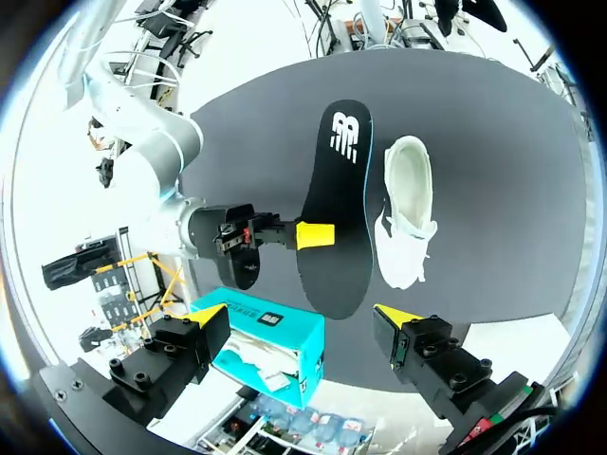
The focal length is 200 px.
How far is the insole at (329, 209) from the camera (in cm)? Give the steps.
Physical span ≈ 6.6 cm
Opposite edges: (303, 209), (364, 209)
Apparent span = 364 - 303 = 61 px
Depth = focal length × physical span / apparent span = 200 × 6.6 / 61 = 21.6 cm
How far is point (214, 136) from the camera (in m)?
0.565
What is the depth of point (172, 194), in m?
0.293
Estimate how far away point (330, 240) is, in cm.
20.8
